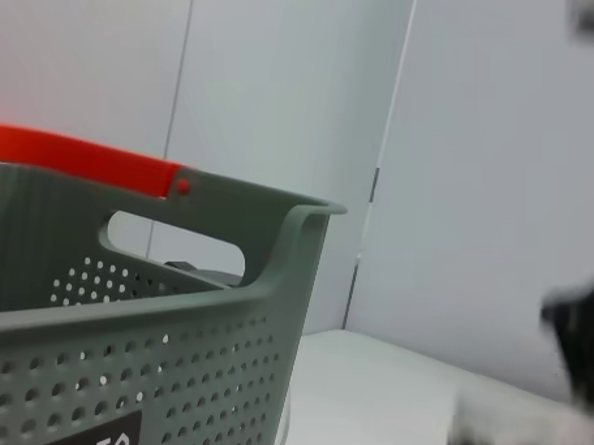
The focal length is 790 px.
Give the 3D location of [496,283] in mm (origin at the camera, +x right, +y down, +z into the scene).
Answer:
(224, 68, 908)

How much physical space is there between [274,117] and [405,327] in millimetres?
335

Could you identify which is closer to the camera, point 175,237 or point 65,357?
point 65,357

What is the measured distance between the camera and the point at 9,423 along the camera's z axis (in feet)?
0.78

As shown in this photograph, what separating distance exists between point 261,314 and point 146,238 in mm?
328

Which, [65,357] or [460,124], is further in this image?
[460,124]

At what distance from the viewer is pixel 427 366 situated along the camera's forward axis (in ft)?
2.96

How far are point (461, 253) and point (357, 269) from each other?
0.434ft

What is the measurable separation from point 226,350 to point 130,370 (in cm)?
6.1

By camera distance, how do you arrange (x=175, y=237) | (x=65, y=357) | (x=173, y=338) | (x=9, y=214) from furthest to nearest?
1. (x=175, y=237)
2. (x=9, y=214)
3. (x=173, y=338)
4. (x=65, y=357)

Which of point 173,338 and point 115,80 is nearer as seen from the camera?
point 173,338

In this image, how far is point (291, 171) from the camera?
81.5 centimetres

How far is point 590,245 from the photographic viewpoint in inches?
33.89

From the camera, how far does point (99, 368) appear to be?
26.4cm

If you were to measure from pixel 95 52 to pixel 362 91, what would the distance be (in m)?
0.41

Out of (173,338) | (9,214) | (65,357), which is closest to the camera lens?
(65,357)

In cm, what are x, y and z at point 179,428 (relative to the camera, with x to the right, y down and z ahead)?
(-4.7, 8.2, 31.3)

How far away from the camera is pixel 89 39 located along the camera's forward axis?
21.88 inches

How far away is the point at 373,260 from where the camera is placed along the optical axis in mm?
981

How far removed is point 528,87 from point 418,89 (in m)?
0.13

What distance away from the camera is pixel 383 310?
97.3 cm

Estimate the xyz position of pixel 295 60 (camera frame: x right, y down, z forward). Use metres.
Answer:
(-0.002, -0.158, 0.776)

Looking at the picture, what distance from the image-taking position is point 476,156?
0.92 meters
